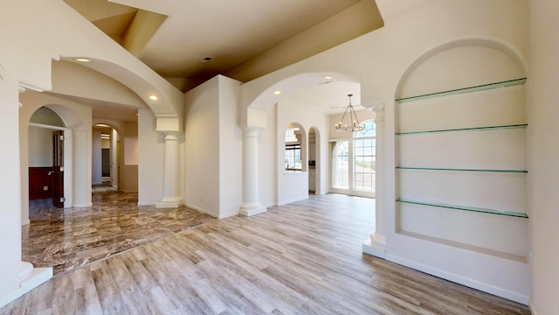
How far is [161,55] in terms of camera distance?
4.56 meters

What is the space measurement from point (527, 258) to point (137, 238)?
4.72 m

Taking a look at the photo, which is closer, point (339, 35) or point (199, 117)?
point (339, 35)

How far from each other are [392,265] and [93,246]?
4.07 m

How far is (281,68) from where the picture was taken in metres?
4.01

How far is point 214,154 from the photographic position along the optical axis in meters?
4.57

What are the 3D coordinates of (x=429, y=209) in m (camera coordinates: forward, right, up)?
(2.41, 1.72, -0.60)

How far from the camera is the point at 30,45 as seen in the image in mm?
2062

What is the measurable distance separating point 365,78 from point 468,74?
102cm

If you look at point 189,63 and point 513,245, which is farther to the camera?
point 189,63

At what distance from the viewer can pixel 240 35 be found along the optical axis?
396 centimetres

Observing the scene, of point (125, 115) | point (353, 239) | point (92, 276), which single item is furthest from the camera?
point (125, 115)

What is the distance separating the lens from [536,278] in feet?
5.31

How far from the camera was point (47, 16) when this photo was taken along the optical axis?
7.51ft

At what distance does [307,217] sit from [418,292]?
2.70 m

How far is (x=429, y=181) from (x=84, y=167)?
742 centimetres

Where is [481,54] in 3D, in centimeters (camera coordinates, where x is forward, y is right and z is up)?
(209, 202, 102)

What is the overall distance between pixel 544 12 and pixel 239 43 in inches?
160

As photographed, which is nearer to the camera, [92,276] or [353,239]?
[92,276]

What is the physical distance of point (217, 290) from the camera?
205 cm

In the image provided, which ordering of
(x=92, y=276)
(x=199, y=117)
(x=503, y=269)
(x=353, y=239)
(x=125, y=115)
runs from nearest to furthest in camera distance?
1. (x=503, y=269)
2. (x=92, y=276)
3. (x=353, y=239)
4. (x=199, y=117)
5. (x=125, y=115)

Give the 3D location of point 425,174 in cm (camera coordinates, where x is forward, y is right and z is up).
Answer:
(246, 172, -20)

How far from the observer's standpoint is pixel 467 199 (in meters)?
2.18
